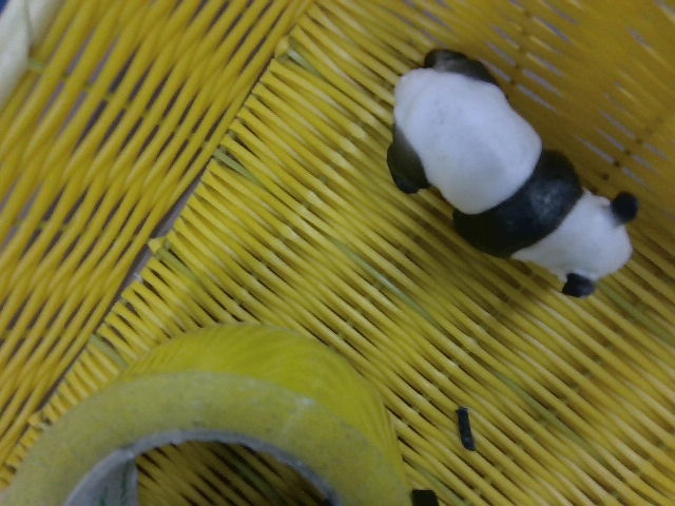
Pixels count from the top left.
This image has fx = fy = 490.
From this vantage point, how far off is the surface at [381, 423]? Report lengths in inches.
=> It's about 5.2 inches away.
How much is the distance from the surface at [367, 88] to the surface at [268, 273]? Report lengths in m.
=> It comes to 0.074 metres.
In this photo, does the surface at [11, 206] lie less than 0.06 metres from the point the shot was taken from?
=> nope
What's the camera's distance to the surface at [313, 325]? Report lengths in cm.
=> The camera is 17.5 centimetres from the surface at [313, 325].
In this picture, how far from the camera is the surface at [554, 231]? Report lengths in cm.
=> I'd say 12.3 centimetres.
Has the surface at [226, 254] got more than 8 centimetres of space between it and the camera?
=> yep
